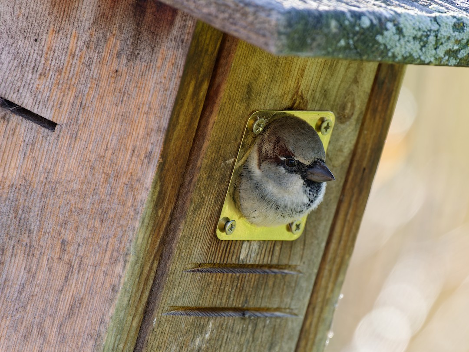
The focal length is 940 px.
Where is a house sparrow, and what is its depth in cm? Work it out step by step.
Pixel: (283, 174)
Edges: (262, 224), (304, 120)
Apparent size = sqrt((304 - 262)**2 + (224 - 120)**2) = 112 px
Real size ~ 4.7 cm
Depth = focal length * real size / apparent size = 940 * 4.7 / 112 = 39.4 cm
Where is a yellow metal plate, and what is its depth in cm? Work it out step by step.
Pixel: (242, 156)
Edges: (236, 239), (298, 111)
Apparent size = sqrt((298 - 236)**2 + (239 - 111)**2) = 142 px
Real size ~ 6.0 cm
Depth = focal length * real size / apparent size = 940 * 6.0 / 142 = 39.7 cm
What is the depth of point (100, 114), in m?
0.359
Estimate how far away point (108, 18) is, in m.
0.356
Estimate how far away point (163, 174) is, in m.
0.350
